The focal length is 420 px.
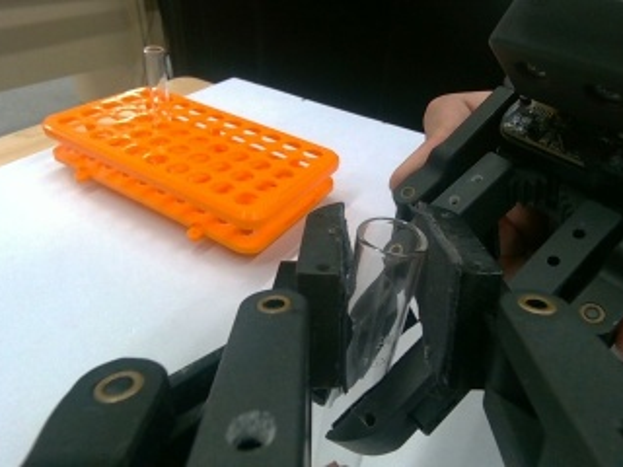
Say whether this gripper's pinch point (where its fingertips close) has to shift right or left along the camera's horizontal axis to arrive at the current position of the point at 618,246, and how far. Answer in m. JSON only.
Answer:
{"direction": "right", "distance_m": 0.057}

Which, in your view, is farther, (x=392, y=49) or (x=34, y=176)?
(x=392, y=49)

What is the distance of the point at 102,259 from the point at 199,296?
8.4 cm

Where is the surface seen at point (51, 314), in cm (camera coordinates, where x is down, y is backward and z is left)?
(5.2, -28.0, 16.6)

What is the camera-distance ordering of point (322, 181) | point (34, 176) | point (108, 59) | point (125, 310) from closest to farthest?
1. point (125, 310)
2. point (322, 181)
3. point (34, 176)
4. point (108, 59)

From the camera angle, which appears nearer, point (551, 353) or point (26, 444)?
point (551, 353)

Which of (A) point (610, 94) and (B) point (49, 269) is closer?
(A) point (610, 94)

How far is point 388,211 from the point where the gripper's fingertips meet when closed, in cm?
28.3

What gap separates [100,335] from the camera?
26.8 centimetres

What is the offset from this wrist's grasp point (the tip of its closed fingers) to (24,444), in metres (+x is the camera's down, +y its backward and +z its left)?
(0.102, -0.105, 0.158)

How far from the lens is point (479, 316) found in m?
0.076

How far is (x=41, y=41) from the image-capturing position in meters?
1.433

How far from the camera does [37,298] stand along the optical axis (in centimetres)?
28.9

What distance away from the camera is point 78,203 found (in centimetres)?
37.3

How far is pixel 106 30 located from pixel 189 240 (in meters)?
1.588

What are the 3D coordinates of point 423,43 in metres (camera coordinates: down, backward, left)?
(-0.463, -1.012, -0.274)

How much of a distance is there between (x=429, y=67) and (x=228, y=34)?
0.677 meters

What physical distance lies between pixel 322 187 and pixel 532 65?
0.273 m

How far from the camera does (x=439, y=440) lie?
0.222m

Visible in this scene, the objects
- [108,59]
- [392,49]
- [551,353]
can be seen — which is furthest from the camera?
[108,59]

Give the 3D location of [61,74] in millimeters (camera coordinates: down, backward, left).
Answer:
(-556, -1524, 872)

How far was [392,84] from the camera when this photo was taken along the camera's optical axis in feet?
3.640

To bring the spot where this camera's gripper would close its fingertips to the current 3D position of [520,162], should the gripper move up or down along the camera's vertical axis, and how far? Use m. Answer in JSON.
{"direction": "up", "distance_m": 0.024}

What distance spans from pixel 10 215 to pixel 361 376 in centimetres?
36.8

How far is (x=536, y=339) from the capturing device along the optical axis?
0.199ft

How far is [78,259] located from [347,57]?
1.019 metres

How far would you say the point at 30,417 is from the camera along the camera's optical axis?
226mm
